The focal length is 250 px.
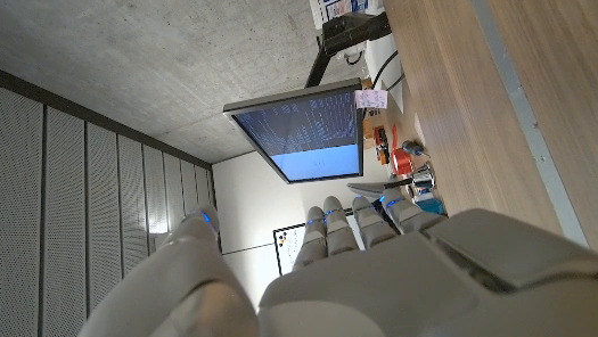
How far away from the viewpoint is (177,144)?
84.83 inches

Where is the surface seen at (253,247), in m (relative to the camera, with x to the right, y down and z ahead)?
(-0.444, 0.705, 2.365)

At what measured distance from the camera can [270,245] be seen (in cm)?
234.6

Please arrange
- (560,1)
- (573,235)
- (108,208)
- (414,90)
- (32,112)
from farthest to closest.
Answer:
(108,208) > (32,112) > (414,90) > (573,235) > (560,1)

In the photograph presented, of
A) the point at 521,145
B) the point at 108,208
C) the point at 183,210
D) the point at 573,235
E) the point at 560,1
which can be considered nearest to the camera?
the point at 560,1

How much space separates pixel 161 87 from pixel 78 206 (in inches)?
29.92

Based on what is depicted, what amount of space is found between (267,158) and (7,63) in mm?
1309

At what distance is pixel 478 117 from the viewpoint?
11.49 inches

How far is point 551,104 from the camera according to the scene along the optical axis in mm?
192

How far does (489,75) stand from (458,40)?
0.215 feet

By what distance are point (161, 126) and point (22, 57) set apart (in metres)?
0.779

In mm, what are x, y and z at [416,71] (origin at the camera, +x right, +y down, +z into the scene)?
(202, -153, 460)

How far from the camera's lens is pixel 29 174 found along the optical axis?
1.153m

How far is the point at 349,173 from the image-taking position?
3.535 ft

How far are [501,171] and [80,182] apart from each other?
1.806 m

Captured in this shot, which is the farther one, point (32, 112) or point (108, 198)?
point (108, 198)

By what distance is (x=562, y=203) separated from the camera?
0.200m

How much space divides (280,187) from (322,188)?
0.416m

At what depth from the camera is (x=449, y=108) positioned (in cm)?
36.4

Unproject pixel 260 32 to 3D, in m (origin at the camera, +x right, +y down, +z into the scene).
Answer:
(-0.195, -0.612, 1.292)

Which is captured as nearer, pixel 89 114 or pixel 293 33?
pixel 293 33

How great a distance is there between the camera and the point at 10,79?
1.199m
